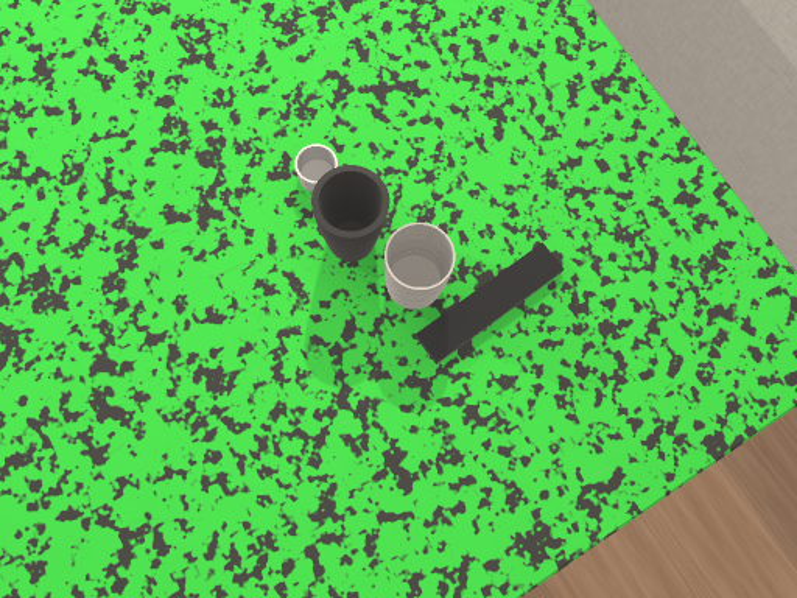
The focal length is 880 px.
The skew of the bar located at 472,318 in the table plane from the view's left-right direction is 37 deg.
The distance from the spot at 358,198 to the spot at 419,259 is 0.064 metres.
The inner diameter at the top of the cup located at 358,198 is 0.042 metres.
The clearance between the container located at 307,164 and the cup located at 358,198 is 0.020 metres.
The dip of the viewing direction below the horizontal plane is 74 deg.
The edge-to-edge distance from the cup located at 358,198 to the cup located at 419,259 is 0.008 metres.
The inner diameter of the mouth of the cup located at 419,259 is 0.044 metres.
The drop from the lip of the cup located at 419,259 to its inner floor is 0.056 metres.
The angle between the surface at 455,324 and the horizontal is 0 deg.
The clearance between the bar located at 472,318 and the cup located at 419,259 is 0.011 metres.
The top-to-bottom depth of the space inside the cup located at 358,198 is 0.071 metres.
